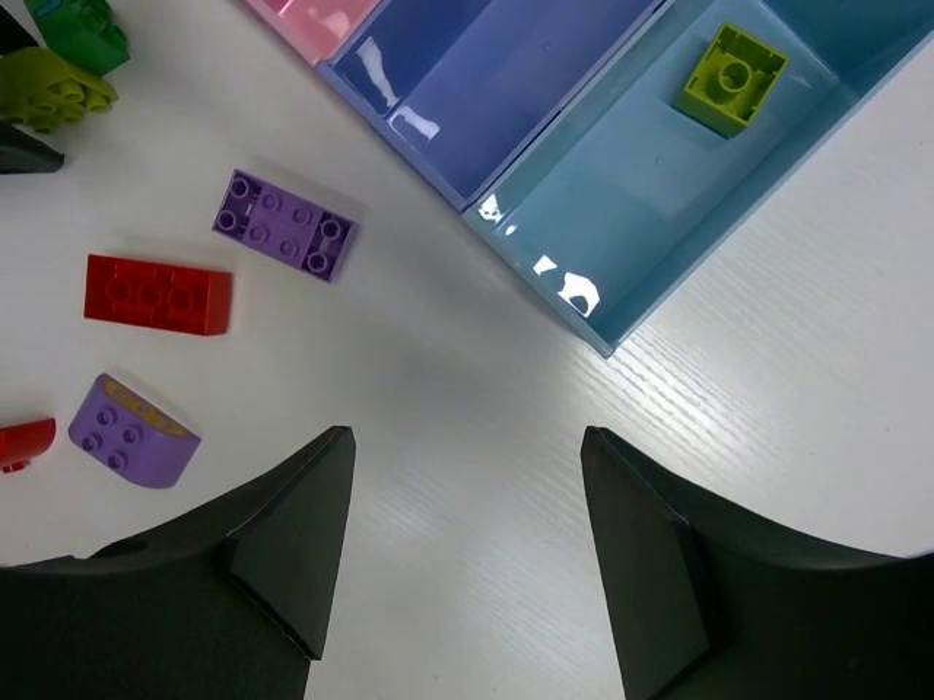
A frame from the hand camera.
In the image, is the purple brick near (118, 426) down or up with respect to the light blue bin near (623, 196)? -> down
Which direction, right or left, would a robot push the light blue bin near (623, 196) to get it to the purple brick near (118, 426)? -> left
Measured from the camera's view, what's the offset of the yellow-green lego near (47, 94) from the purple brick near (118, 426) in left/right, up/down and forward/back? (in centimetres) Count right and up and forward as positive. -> [-2.1, 15.7, -2.0]
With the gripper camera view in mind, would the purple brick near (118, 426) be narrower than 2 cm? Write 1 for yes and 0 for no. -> 0
